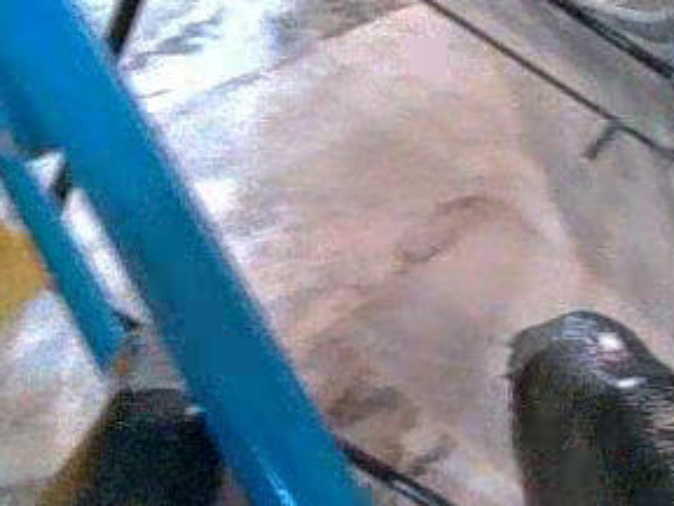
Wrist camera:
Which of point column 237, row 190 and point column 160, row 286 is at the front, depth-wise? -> point column 160, row 286
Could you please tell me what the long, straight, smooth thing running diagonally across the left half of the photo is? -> A blue bar or tube
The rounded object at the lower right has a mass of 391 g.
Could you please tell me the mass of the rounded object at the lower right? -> 391 g
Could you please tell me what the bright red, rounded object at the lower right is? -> The rounded object there is black, not red.
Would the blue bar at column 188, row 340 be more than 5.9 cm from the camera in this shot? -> yes
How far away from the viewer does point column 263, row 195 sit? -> 100.3 cm
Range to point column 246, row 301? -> 8.2 cm
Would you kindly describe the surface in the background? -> It is a pale beige and grey surface with a mottled, marble-like look and some dark lines.
